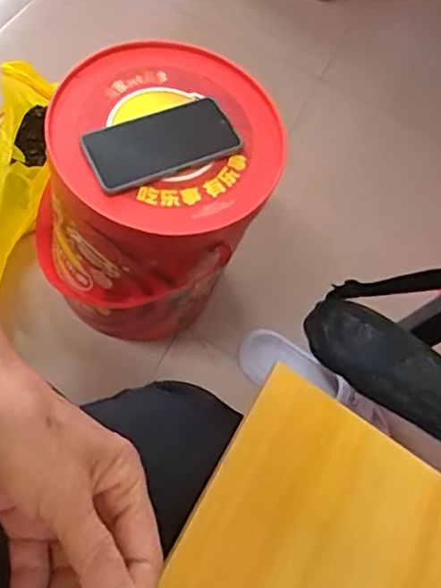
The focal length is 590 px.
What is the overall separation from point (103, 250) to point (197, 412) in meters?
0.292

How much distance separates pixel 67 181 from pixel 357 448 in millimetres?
352

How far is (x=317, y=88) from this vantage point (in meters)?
1.208

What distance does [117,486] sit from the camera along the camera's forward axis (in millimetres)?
283

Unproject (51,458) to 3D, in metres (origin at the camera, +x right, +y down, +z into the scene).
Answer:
(-0.069, 0.064, 0.253)

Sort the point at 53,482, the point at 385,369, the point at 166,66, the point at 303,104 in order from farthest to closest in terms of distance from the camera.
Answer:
the point at 303,104, the point at 385,369, the point at 166,66, the point at 53,482

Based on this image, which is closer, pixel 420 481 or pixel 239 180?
pixel 420 481

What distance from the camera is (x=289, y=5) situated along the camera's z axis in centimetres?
120.7

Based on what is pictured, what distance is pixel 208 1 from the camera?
49.42 inches

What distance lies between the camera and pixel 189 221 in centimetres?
58.3

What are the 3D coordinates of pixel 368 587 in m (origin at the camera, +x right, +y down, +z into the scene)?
(0.069, 0.137, 0.349)

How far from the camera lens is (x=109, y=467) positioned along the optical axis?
0.281 meters

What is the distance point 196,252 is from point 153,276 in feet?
0.219

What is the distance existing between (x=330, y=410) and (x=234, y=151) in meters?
0.333

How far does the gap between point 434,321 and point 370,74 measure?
2.379 ft

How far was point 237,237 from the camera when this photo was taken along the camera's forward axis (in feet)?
2.076

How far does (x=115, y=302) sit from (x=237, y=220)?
229mm

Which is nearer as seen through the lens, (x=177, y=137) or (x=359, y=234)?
(x=177, y=137)

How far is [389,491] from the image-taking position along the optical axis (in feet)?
1.186

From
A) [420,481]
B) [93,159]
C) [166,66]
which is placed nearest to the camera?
[420,481]

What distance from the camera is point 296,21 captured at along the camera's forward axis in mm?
1186

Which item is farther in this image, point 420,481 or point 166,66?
point 166,66

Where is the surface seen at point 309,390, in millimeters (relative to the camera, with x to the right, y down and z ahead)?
(49, 51, 375)
